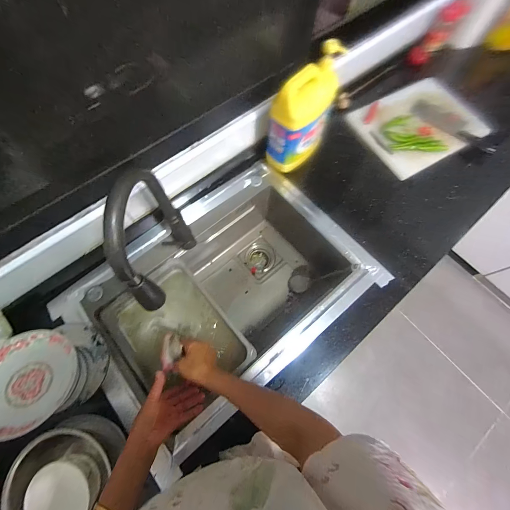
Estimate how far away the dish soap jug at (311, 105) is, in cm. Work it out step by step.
Endpoints: (328, 39), (282, 173)
Actual span ≈ 37.0 cm
Span in the image = √((328 - 282)² + (173 - 39)²) = 142 px
Focal length ≈ 260 px
Depth = focal length · actual span / span in the image = 260 · 37.0 / 142 = 67.7 cm
